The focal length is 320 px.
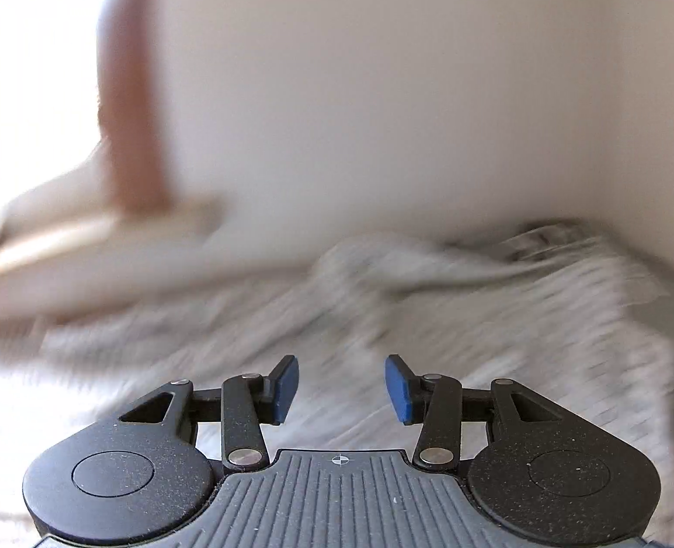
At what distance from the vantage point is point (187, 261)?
35.3 centimetres

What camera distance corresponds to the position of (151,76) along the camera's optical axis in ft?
0.795

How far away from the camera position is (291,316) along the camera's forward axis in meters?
0.235

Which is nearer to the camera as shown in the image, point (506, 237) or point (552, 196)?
point (506, 237)

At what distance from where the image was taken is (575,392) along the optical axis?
155mm

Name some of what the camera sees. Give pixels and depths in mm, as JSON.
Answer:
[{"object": "white wall", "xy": [378, 125], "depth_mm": 308}]

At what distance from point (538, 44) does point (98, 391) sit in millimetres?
556

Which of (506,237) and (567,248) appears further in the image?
(506,237)

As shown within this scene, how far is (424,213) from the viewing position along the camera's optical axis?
363 millimetres

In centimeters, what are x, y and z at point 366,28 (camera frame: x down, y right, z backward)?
(-24.3, 2.7, -25.5)

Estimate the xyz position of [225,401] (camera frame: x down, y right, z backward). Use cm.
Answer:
(3.2, -2.9, -7.6)

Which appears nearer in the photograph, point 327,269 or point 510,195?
point 327,269

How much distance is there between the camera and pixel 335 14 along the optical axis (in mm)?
244

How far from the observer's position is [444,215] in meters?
0.366

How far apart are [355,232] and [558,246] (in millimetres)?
219

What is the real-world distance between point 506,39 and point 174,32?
35.4 centimetres

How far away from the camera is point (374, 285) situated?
26.0 cm

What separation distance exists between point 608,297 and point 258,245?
348mm
